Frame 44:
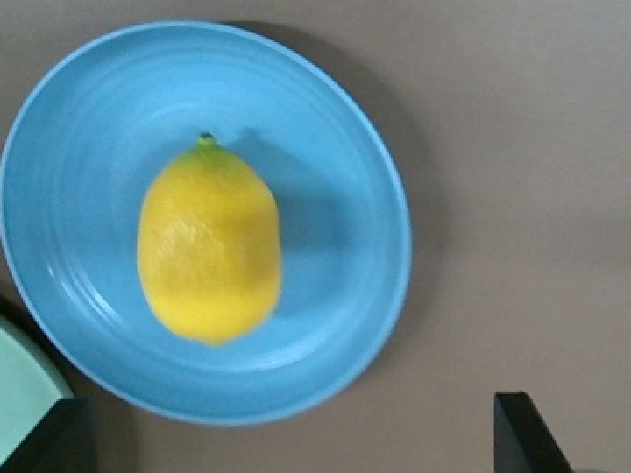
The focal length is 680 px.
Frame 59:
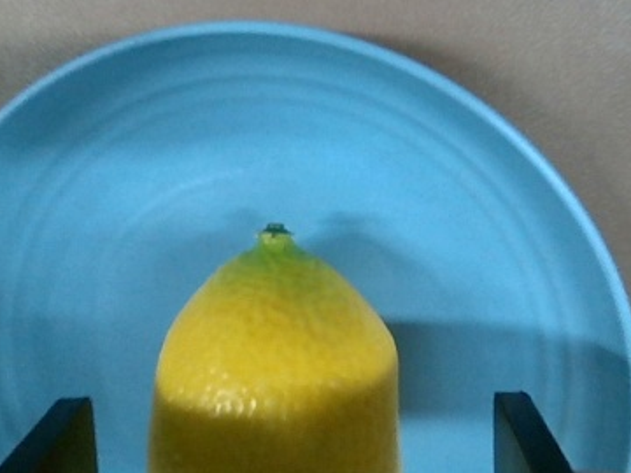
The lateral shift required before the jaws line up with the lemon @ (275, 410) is 0.002 metres left.
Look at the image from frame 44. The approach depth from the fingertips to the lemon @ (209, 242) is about 0.111 metres.
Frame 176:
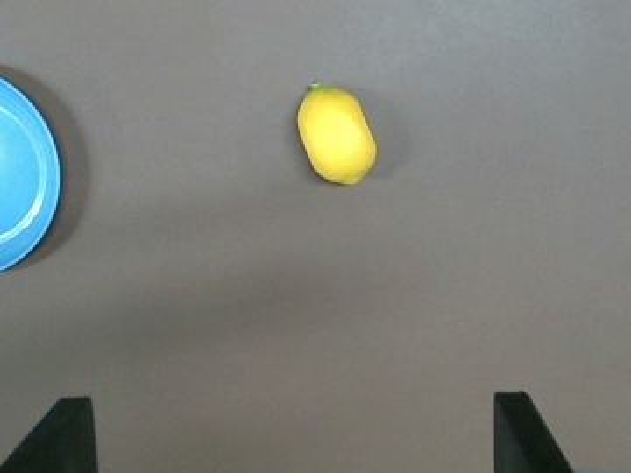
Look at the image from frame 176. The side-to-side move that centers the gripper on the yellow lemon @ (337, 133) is 0.012 metres right.
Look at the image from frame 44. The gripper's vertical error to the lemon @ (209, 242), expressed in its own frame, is 0.013 metres up.
